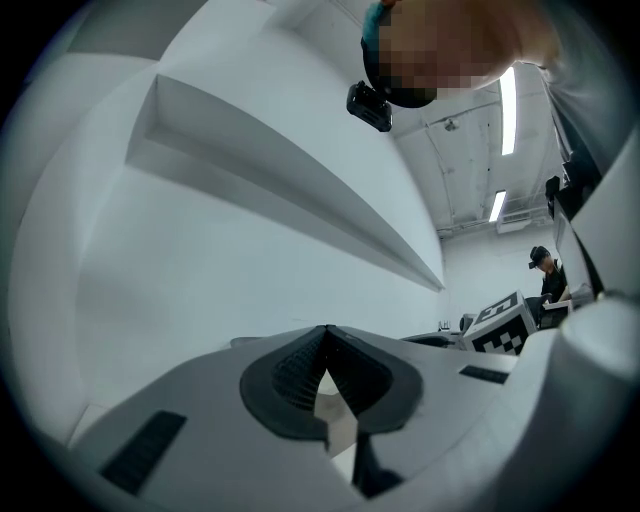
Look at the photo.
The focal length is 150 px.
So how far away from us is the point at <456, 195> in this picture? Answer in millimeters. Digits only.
2244

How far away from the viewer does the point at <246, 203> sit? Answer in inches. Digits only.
15.2

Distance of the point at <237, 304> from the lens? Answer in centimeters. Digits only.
33.5

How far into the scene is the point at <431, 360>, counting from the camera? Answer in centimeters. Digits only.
5.5

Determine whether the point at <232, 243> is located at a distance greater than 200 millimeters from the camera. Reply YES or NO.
YES

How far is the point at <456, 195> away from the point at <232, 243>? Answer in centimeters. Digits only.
360.2

